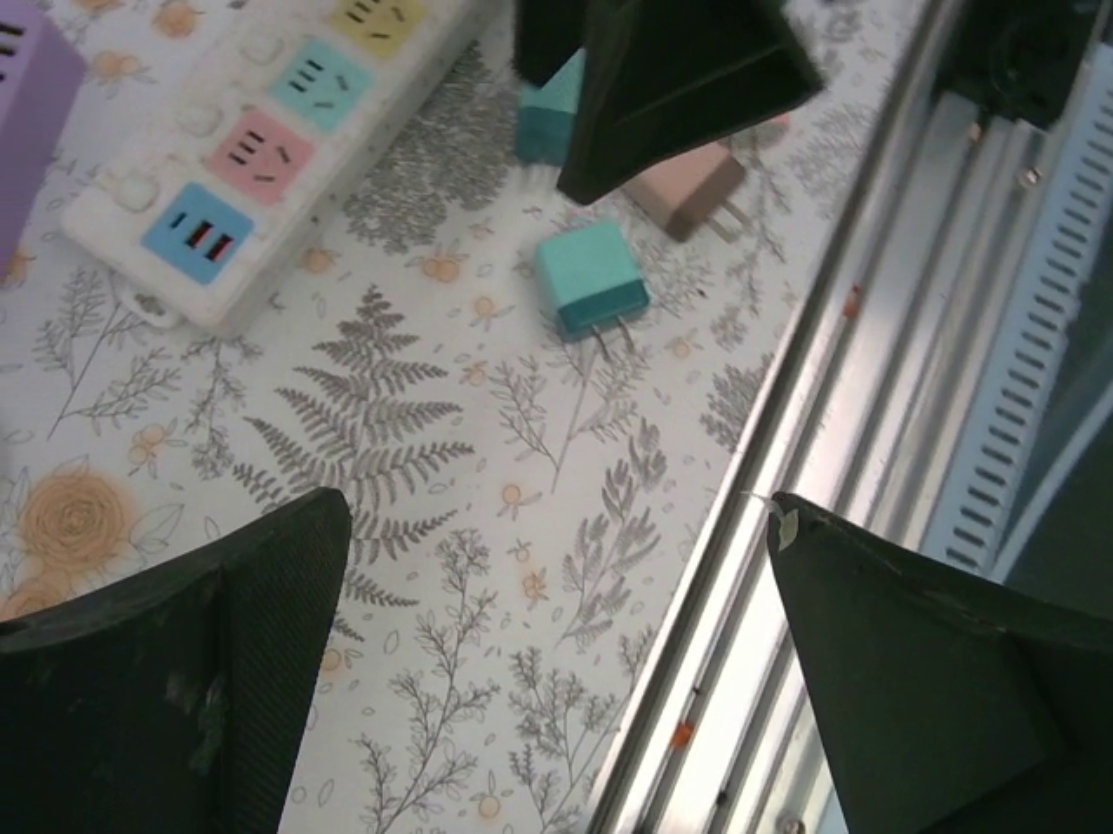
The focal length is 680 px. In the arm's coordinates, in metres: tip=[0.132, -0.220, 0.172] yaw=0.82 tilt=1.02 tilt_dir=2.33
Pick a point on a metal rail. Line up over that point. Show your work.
Metal rail: pixel (837, 435)
Going straight down, the gripper lands at: (522, 512)
Error right in the picture ≈ 0.156 m
Error up in the picture ≈ 0.038 m
Picture right, in the arm's axes = (cos(yaw), sin(yaw)) = (cos(0.82), sin(0.82)) = (0.682, 0.731)
Picture up, in the arm's axes = (-sin(yaw), cos(yaw)) = (-0.731, 0.682)
Move = error right × picture right + error up × picture up = 0.156 × (0.682, 0.731) + 0.038 × (-0.731, 0.682) = (0.079, 0.140) m
New position = tip + move = (0.132, -0.220) + (0.079, 0.140) = (0.211, -0.080) m
Distance to move = √(0.079² + 0.140²) = 0.161 m
Already lined up (within 0.02 m)? 0.161 ≥ 0.02, so no
